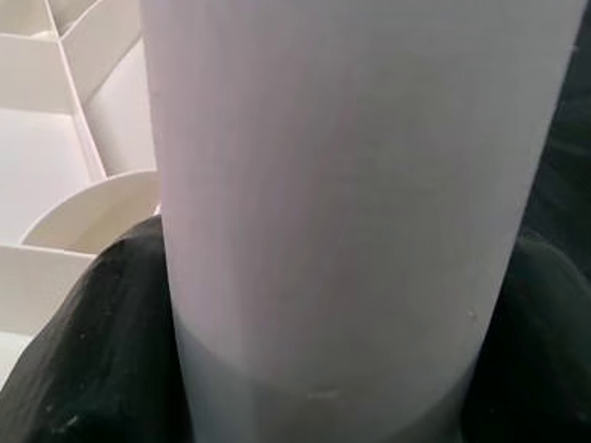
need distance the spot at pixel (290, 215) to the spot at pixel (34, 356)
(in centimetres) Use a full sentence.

distance from the spot at pixel (290, 215) to the spot at pixel (34, 356) is roughly 3.1cm

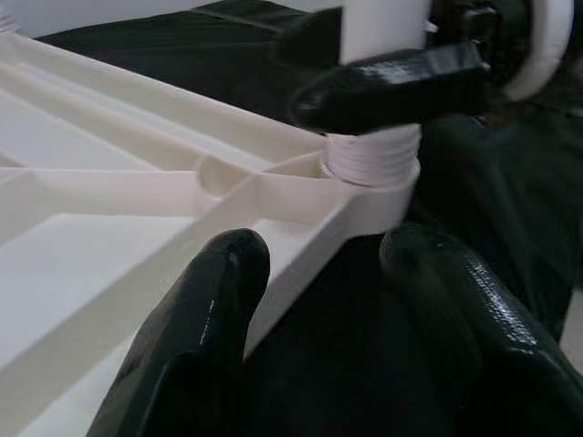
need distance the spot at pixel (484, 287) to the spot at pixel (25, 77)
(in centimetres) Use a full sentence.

distance from the spot at pixel (484, 287) to the spot at pixel (25, 77) is roughly 39.4cm

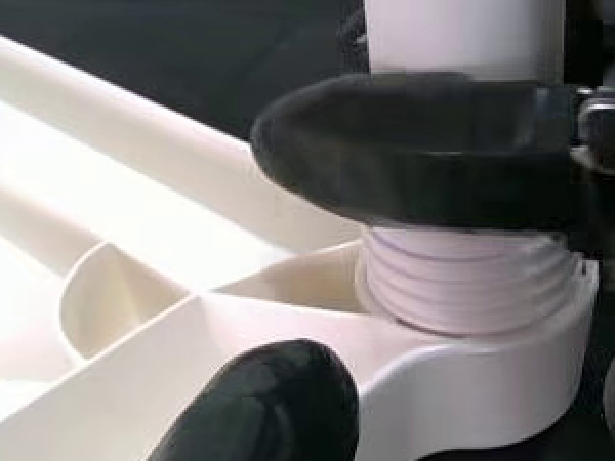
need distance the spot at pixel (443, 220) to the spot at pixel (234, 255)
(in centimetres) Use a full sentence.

distance from the spot at pixel (443, 220) to the spot at pixel (234, 255) is roughly 8.2cm

